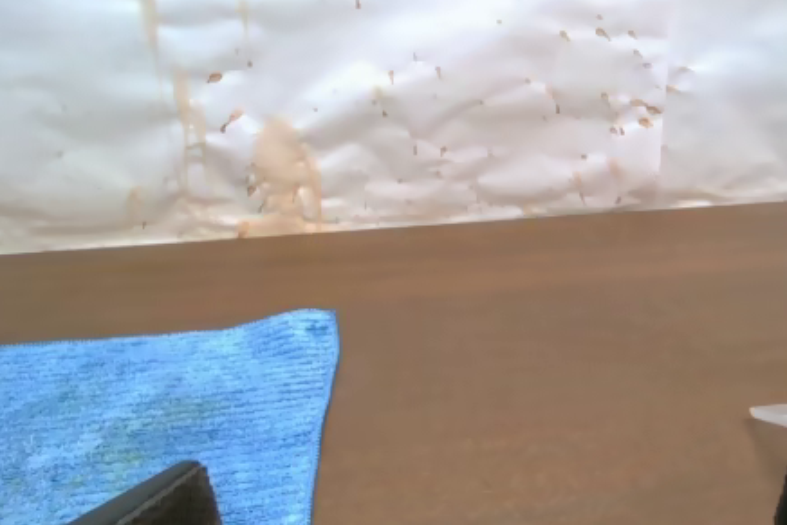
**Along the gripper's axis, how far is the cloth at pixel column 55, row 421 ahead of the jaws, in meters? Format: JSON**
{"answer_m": 0.19}

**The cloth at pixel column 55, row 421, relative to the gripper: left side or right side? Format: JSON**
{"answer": "left"}

